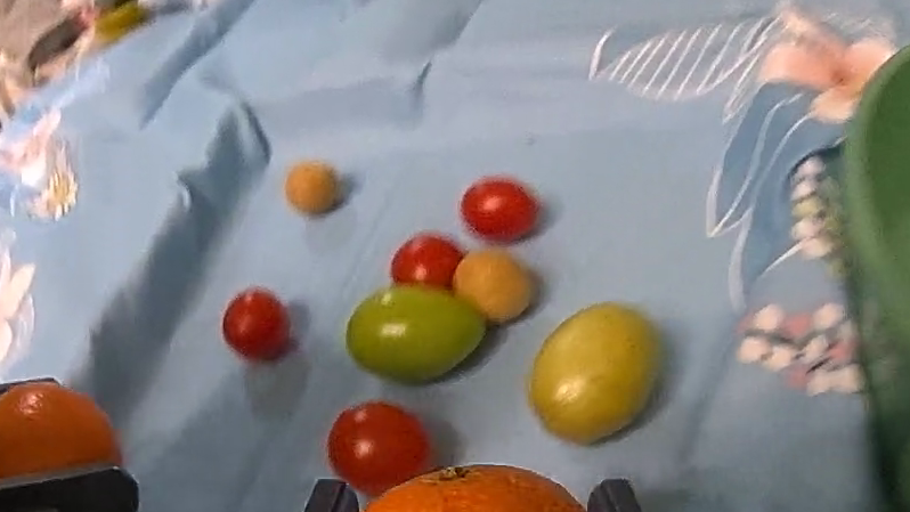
Tapping the green fruit at column 594, row 371 on its left edge sends it which way, away from the centre or toward the centre of the image? Answer: Away from the centre
To drag the green fruit at column 594, row 371 toward the middle of the image, which side of it do you hold, right or left? Answer: Left
